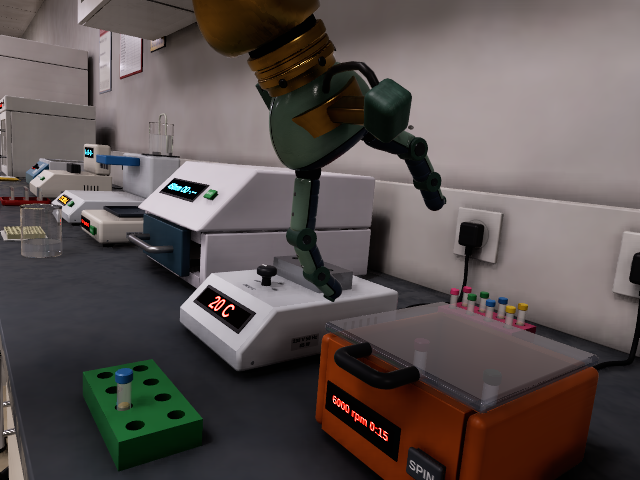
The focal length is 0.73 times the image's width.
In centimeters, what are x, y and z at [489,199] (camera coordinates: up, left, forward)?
(6.7, -28.1, 78.1)

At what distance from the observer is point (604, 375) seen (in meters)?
0.550

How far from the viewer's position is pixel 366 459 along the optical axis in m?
0.336

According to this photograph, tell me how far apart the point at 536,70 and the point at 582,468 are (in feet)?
2.029

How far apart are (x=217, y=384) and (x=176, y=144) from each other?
1771 mm

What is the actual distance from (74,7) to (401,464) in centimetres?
440.8

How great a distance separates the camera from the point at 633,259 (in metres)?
0.586

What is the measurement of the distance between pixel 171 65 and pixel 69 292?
1.632 metres

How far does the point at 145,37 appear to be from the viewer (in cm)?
215.7

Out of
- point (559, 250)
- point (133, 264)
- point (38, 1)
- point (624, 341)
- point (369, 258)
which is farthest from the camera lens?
point (38, 1)

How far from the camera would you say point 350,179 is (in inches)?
33.68

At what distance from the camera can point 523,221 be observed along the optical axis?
2.409 feet

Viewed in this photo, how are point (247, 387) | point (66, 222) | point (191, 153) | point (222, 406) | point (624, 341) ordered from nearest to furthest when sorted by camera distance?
point (222, 406), point (247, 387), point (624, 341), point (66, 222), point (191, 153)

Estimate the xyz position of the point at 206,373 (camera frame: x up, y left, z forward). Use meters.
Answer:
(-0.135, 0.115, 0.475)

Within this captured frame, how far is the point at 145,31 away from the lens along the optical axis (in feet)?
6.716

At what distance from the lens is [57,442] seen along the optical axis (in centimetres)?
34.7

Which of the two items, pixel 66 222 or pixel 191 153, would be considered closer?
pixel 66 222

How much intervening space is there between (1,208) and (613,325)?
1632 mm

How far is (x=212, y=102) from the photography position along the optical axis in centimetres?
174.4

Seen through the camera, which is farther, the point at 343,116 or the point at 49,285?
the point at 49,285

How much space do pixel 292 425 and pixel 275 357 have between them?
100 mm

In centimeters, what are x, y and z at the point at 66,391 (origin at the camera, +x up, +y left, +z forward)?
(-13.5, 22.6, 42.0)
